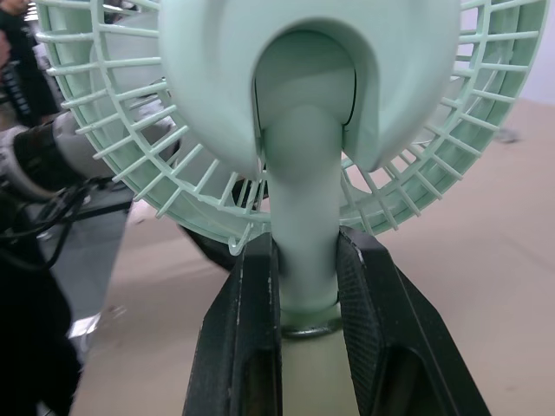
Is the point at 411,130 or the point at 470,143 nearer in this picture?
the point at 411,130

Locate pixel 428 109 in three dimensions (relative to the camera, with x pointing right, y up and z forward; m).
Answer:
(0.028, 0.019, 0.062)

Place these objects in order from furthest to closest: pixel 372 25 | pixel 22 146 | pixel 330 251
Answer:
pixel 22 146
pixel 330 251
pixel 372 25

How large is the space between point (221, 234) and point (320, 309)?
0.138 ft

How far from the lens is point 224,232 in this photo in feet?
0.38

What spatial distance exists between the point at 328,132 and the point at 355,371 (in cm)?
5.1

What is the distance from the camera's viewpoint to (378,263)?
7.2 cm

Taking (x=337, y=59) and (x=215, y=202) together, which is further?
(x=215, y=202)

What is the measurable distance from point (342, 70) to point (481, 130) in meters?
0.07

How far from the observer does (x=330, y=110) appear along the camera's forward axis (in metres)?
0.07

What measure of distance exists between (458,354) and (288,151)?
1.99 inches

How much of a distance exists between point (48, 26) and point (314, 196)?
0.09 m

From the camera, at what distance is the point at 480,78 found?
0.11 m

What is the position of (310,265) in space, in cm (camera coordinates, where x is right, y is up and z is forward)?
(0.9, -1.5, 9.1)

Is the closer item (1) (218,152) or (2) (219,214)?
(1) (218,152)

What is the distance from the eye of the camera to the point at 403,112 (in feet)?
0.20

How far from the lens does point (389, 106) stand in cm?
6.1

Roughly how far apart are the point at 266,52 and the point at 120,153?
2.51 inches

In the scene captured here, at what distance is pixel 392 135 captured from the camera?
63 millimetres

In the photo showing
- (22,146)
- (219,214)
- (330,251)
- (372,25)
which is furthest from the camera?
(22,146)

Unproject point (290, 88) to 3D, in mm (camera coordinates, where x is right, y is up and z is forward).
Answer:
(3, 24, 66)

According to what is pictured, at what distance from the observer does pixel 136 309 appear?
30.2cm

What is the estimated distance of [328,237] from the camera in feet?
0.29
